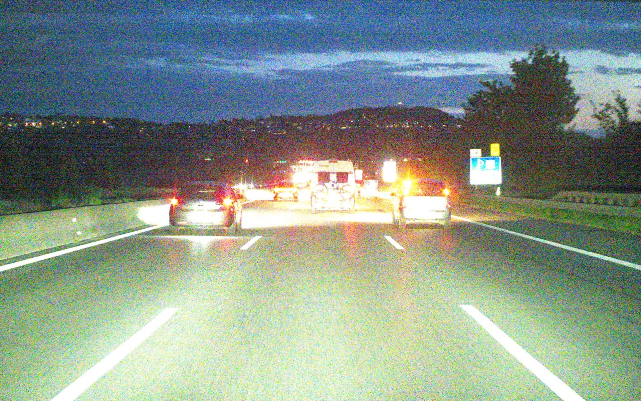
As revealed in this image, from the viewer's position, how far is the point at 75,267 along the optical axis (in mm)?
19677

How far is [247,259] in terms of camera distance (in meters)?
22.1

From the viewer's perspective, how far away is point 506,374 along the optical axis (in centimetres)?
912

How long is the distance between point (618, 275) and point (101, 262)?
29.7ft

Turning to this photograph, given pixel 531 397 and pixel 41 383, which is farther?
pixel 41 383

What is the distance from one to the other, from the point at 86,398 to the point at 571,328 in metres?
6.02

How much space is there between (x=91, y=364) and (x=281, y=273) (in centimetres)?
939

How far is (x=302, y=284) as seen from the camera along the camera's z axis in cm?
1699

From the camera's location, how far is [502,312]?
44.4 ft

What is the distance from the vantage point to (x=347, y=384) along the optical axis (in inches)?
341

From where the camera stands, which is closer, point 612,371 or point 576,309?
point 612,371

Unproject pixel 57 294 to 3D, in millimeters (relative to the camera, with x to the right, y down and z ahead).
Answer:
(-3417, 1275, 15006)

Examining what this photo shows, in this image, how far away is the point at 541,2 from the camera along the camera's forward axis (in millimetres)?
23793

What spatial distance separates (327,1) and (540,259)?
6.93 metres

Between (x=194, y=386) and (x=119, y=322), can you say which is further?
(x=119, y=322)

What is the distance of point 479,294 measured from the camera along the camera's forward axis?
613 inches

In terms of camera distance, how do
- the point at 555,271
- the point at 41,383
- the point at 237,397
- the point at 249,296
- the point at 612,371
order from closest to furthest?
the point at 237,397
the point at 41,383
the point at 612,371
the point at 249,296
the point at 555,271

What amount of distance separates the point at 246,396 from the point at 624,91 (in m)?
56.7

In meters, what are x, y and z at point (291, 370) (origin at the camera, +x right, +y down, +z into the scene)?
(-0.22, 1.42, 9.39)

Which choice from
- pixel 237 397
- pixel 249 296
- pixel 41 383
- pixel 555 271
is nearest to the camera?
pixel 237 397

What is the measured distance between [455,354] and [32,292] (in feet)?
23.2

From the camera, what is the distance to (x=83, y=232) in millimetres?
27146

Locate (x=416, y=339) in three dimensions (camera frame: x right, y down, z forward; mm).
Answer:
(957, 1384, 11150)
